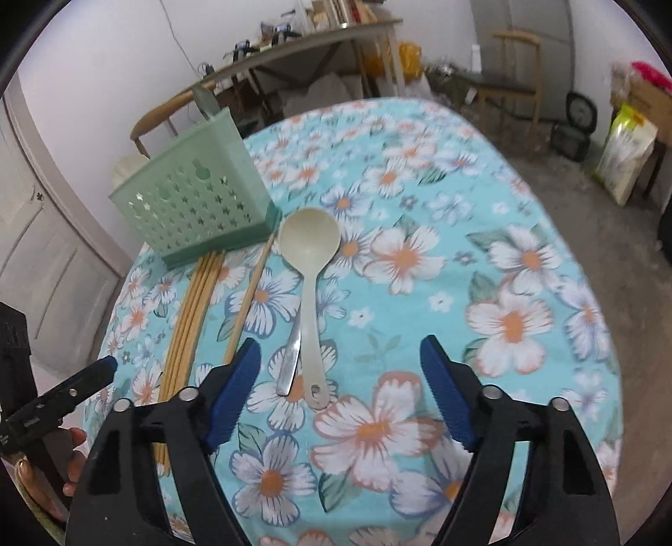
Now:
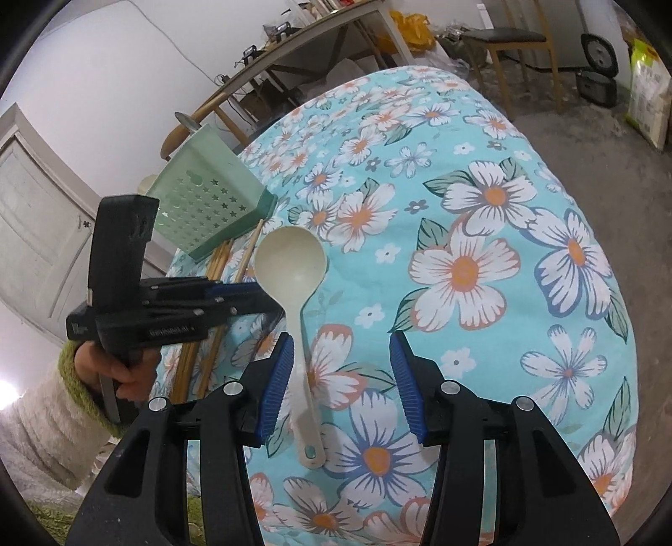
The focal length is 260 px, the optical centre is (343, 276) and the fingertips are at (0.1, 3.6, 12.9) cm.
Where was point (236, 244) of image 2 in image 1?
[232, 258]
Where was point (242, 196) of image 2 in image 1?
[252, 204]
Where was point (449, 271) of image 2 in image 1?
[503, 324]
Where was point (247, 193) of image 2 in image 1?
[256, 201]
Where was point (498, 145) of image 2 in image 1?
[525, 210]
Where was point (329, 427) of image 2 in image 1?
[407, 473]
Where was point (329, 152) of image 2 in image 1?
[349, 175]
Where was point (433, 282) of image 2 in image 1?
[491, 333]
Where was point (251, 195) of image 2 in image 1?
[259, 204]
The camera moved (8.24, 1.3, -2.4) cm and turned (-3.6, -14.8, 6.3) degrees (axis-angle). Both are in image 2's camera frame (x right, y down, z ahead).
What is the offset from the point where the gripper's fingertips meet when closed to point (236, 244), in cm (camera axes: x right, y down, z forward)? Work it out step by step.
In image 1: (232, 258)
Lens distortion: small
With the camera's turn undone = (232, 258) rotated by (3.6, 14.8, -6.3) degrees = (303, 251)
Shift in x = 303 - 236 = 67 px
Pixels from centre = 303 - 343 = -40 px
Depth = (focal length * move right - pixels from centre * move ahead) / shift = (260 * 8.24 - (-40) * (-2.4)) / 67 = (2142.4 - 96) / 67 = 2046.4 / 67 = 30.5 cm
Right of the camera ≈ -13.3 cm
Down from the camera ≈ -4.0 cm
From the fingertips = (right, down, depth) - fingertips = (-13.3, -4.0, 30.5) - (0.1, 3.6, 12.9) = (-13.4, -7.6, 17.6) cm
Would the fingertips close on that exact spot? no
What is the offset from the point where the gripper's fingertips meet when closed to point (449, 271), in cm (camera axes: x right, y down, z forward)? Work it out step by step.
In image 1: (503, 324)
Lens distortion: too large to triangulate
Depth ≈ 14.0 cm
Right of the camera ≈ 6.1 cm
Down from the camera ≈ -0.3 cm
From the fingertips = (right, down, depth) - fingertips = (6.1, -0.3, 14.0) - (0.1, 3.6, 12.9) = (6.0, -3.9, 1.1) cm
Would the fingertips close on that exact spot? no
